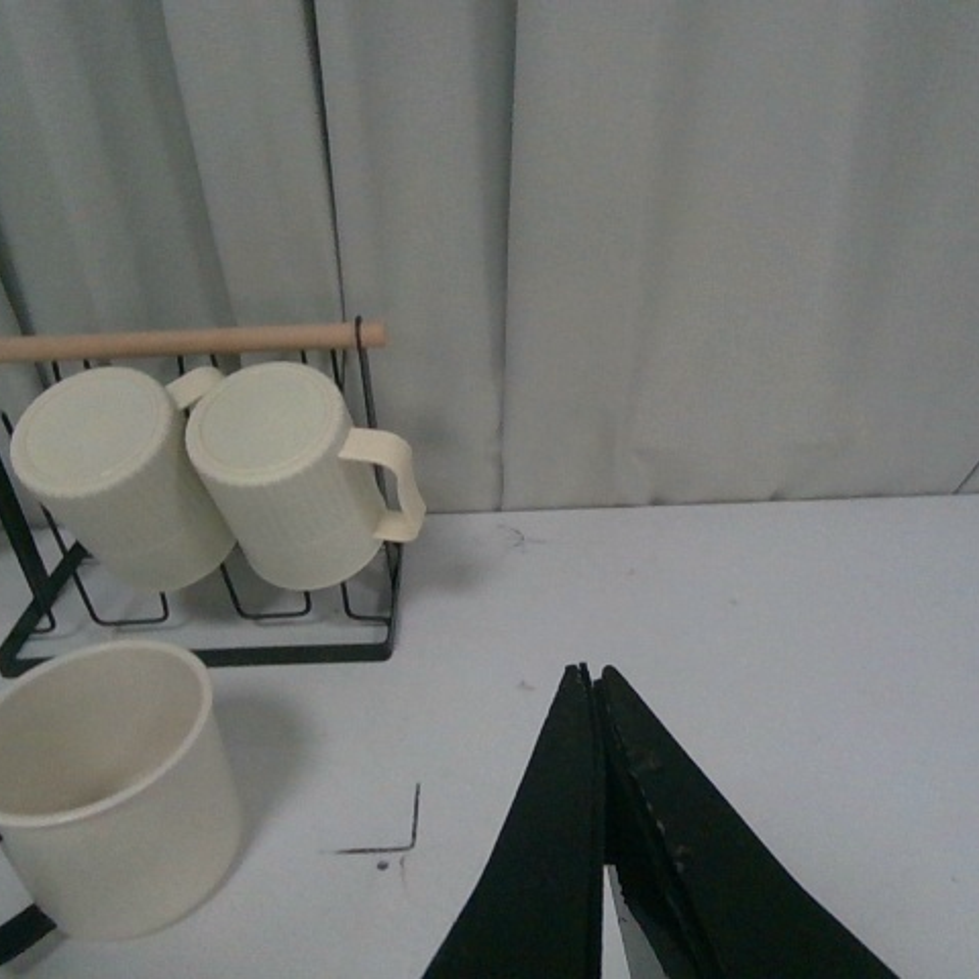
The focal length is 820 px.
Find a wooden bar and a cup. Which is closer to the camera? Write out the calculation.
Wooden bar: pixel (308, 335), depth: about 42.7 cm
Cup: pixel (98, 453), depth: about 36.3 cm
Depths: 36.3 < 42.7
Closer: cup
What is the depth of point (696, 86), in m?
0.41
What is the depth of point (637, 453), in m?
0.56
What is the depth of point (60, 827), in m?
0.28
